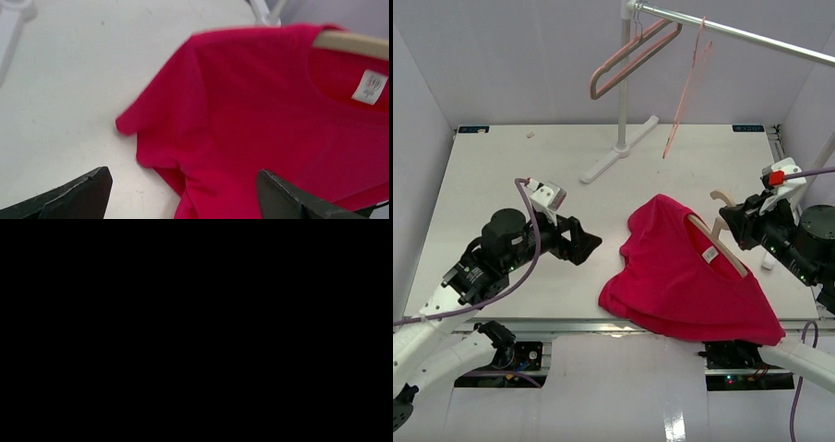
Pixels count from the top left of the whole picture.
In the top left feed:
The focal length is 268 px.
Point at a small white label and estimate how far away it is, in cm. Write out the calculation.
Position in the image: (370, 88)
Edge pixels: (359, 83), (381, 92)
Span in the image = √((381 − 359)² + (92 − 83)²) = 24 px
Real span ≈ 2.6 cm
Distance = focal length × real span ÷ span in the image = 268 × 2.6 ÷ 24 = 29.0 cm
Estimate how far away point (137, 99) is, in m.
0.378
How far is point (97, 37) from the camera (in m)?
0.524
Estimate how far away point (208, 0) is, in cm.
67.6
